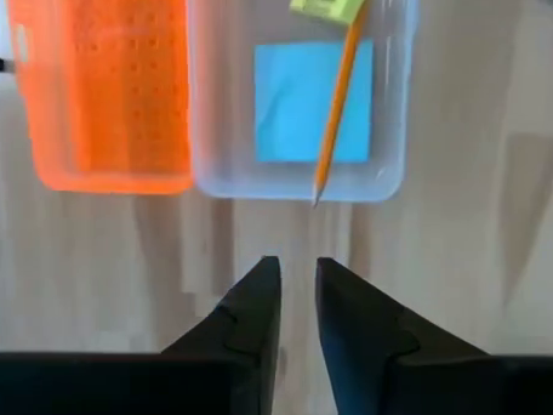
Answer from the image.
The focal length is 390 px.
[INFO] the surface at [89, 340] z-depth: 37 cm
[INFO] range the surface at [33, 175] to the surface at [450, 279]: 35 cm
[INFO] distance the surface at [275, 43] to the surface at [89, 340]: 31 cm
